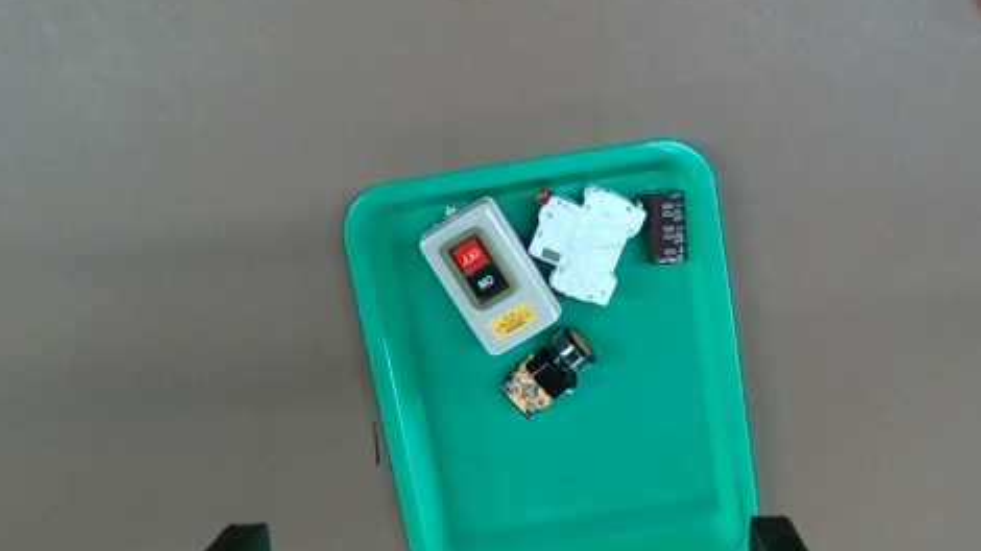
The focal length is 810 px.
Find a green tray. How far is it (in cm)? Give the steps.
Location: (623, 487)
Endpoints: (378, 404), (736, 346)
Span in the image = sqrt((736 - 378)^2 + (404 - 346)^2) = 363 px
True span: about 26.7 cm
Distance = focal length * true span / span in the image = 810 * 26.7 / 363 = 59.6 cm
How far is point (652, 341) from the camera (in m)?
0.613
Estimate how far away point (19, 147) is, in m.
0.586
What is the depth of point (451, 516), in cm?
63.5
